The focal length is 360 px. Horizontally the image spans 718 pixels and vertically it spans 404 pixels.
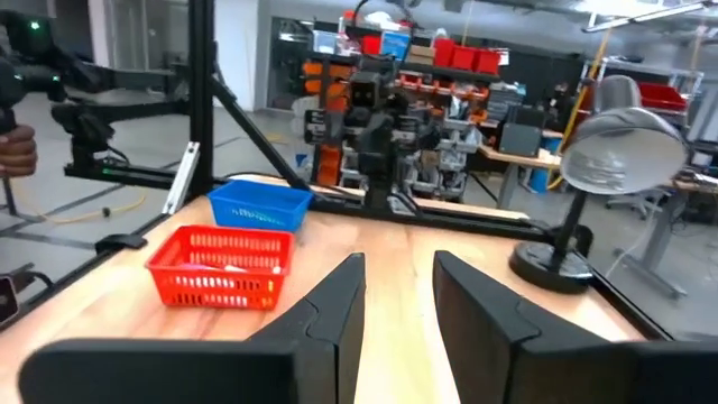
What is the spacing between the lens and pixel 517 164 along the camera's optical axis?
2.473 metres

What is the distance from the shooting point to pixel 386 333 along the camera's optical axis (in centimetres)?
41.7

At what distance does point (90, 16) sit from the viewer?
4594 mm

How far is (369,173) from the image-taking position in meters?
0.724

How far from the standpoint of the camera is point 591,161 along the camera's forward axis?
0.502 m

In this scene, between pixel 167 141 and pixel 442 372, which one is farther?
pixel 167 141

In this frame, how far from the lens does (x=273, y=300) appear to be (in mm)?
416

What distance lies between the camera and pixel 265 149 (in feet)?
2.327

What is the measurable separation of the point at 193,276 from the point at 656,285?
314.8cm

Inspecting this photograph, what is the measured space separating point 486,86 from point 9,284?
231.8cm

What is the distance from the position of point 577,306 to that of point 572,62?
15.470 feet

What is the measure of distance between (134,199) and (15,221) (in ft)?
2.283

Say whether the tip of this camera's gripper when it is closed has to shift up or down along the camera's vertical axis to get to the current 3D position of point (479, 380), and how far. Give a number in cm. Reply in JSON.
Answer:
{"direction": "down", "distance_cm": 1.8}

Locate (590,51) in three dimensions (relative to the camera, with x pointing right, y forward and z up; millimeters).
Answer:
(2872, 4480, 1904)

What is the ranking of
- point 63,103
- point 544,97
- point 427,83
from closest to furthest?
point 63,103 → point 427,83 → point 544,97

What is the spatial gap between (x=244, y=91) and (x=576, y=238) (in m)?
5.047

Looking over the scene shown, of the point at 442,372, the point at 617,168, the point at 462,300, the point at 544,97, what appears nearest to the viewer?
the point at 462,300

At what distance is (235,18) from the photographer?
15.660 feet

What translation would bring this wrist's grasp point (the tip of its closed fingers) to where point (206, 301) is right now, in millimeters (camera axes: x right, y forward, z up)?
(-184, 295, -91)

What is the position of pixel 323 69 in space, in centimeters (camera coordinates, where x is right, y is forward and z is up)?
(-26.4, 254.5, 94.6)

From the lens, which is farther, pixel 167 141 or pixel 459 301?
pixel 167 141

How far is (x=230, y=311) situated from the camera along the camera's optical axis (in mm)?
414

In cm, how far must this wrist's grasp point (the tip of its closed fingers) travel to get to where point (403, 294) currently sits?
40.7

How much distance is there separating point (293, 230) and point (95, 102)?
48.1 cm

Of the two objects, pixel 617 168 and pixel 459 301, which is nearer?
pixel 459 301

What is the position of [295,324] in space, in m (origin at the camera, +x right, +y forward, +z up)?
(-0.011, 0.063, -0.021)

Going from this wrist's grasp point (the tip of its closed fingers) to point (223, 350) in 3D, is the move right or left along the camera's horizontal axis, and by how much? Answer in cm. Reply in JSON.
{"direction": "left", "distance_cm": 2.4}
